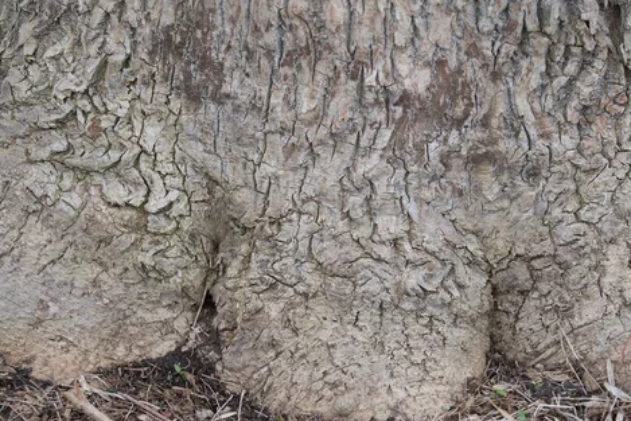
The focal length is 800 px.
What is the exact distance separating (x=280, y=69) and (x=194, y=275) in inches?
27.2

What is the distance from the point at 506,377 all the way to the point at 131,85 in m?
1.40

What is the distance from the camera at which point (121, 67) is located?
225 cm

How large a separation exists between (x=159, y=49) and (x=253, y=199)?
1.60 feet

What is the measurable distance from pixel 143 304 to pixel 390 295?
2.43 ft

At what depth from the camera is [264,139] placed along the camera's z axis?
7.30ft

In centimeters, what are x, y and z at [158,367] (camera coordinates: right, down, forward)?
(-48, 48, 243)

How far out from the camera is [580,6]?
83.0 inches

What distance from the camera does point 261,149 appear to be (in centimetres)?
224

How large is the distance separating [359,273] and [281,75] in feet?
1.96

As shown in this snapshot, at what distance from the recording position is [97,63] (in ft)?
7.39

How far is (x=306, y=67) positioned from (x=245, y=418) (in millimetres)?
1015

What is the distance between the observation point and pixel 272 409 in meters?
2.34

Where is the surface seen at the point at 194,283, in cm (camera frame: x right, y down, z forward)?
(-37, 22, 243)

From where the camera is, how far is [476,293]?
7.73 feet

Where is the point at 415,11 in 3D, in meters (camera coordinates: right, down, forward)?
(0.25, -0.51, 2.07)

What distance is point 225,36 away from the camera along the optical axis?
2.15 meters

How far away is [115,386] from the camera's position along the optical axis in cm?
236
